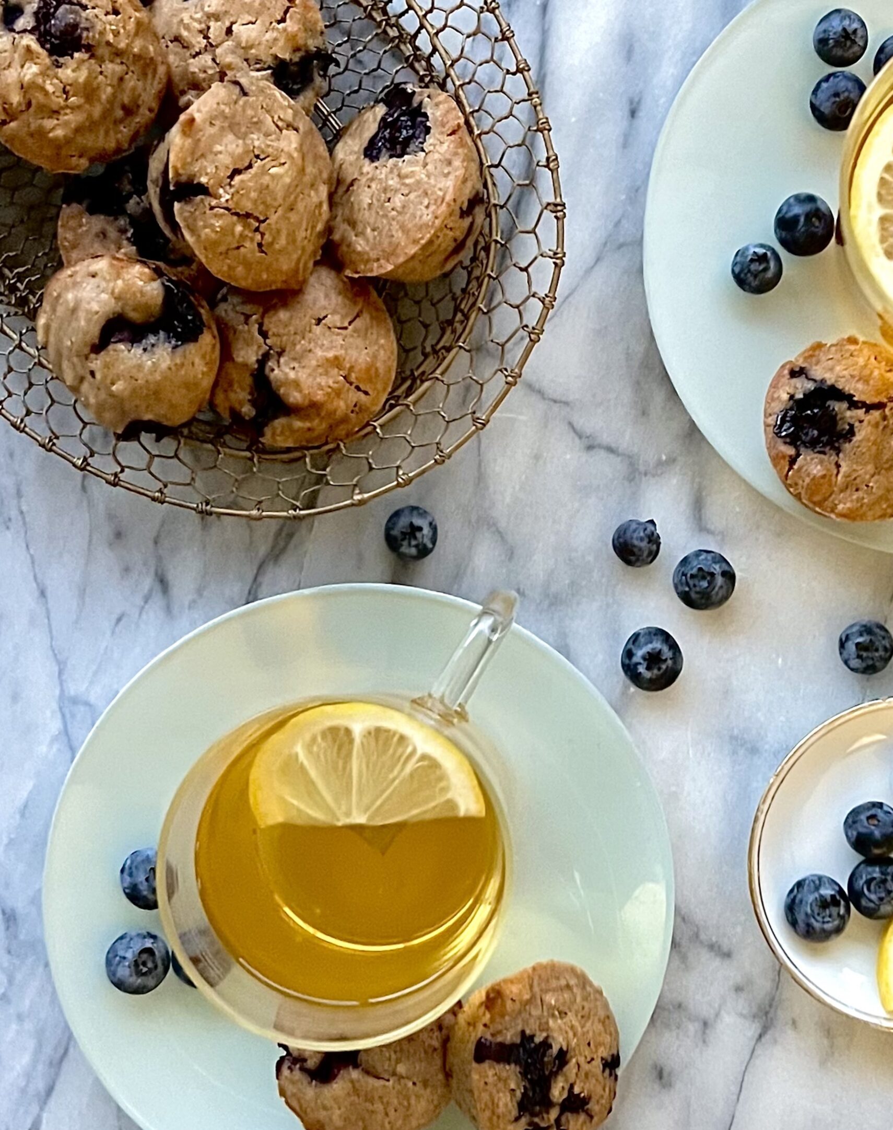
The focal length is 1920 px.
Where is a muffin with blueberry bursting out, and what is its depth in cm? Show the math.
Pixel: (244, 186)
Endpoints: (217, 82), (273, 288)
Size in pixels = sqrt((273 - 217)**2 + (288 - 82)**2) = 213 px
Physical size ~ 4.9 cm
Depth = focal length * physical size / size in pixels = 1920 * 4.9 / 213 = 44.2 cm
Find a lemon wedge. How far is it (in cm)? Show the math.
Pixel: (359, 770)
Endpoints: (251, 770), (474, 774)
Size in pixels = sqrt((474 - 251)**2 + (774 - 770)**2) = 223 px
Physical size ~ 5.1 cm
Depth = focal length * physical size / size in pixels = 1920 * 5.1 / 223 = 43.9 cm
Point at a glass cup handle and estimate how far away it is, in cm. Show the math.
Pixel: (471, 657)
Endpoints: (437, 715), (510, 592)
Size in pixels = sqrt((510 - 437)**2 + (715 - 592)**2) = 143 px
Physical size ~ 3.3 cm
Depth = focal length * physical size / size in pixels = 1920 * 3.3 / 143 = 44.3 cm
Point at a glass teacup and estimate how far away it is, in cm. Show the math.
Pixel: (341, 871)
Endpoints: (229, 1014), (514, 597)
Size in pixels = sqrt((514 - 229)**2 + (1014 - 597)**2) = 505 px
Physical size ~ 11.7 cm
Depth = focal length * physical size / size in pixels = 1920 * 11.7 / 505 = 44.5 cm
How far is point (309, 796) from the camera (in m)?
0.440
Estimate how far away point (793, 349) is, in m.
0.496
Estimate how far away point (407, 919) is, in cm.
44.9
